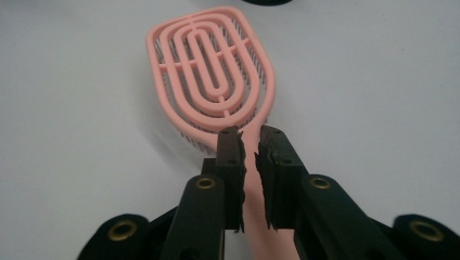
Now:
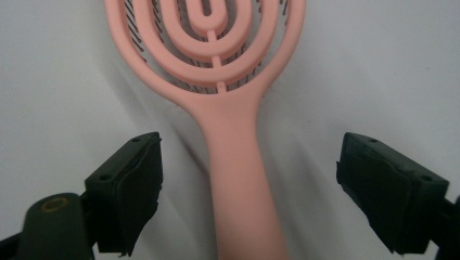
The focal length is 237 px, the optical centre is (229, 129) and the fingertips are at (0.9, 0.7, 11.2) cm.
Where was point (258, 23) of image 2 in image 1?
[248, 91]
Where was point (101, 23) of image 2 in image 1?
[142, 105]
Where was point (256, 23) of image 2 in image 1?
[247, 91]
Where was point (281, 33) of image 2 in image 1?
[263, 94]
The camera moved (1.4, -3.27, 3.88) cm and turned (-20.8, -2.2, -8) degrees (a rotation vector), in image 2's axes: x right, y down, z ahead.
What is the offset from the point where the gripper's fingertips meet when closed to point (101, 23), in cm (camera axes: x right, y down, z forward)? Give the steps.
In image 1: (142, 105)
Lens distortion: small
Corrected for the turn = (142, 105) rotated by (20.8, 2.2, 8) degrees = (153, -2)
Shift in x = 153 − 101 = 52 px
Pixels from centre = 153 − 229 = -76 px
Depth = (focal length × move right − pixels from centre × move ahead) ÷ shift = (237 × 1.4 − (-76) × 3.88) ÷ 52 = (331.8 − (-294.88)) ÷ 52 = 626.68 ÷ 52 = 12.1 cm
Right of the camera = (x − centre x) × depth ÷ focal length = (101 − 229) × 12.1 ÷ 237 = -6.5 cm
Down from the camera = (y − centre y) × depth ÷ focal length = (23 − 129) × 12.1 ÷ 237 = -5.4 cm
Offset = (right, down, depth) − fingertips = (-6.5, -5.4, 12.1) − (0.9, 0.7, 11.2) = (-7.4, -6.1, 0.9) cm
Is that point where the fingertips would close? no
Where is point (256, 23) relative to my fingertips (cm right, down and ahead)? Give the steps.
In image 1: (247, 91)
Lens distortion: small, but the shift is too small to rely on once the turn is undone
Depth ≈ 12.3 cm
Right of the camera = (x − centre x) × depth ÷ focal length = (256 − 229) × 12.3 ÷ 237 = 1.4 cm
Down from the camera = (y − centre y) × depth ÷ focal length = (23 − 129) × 12.3 ÷ 237 = -5.5 cm
Offset = (right, down, depth) − fingertips = (1.4, -5.5, 12.3) − (0.9, 0.7, 11.2) = (0.5, -6.2, 1.1) cm
Is that point where the fingertips would close? no
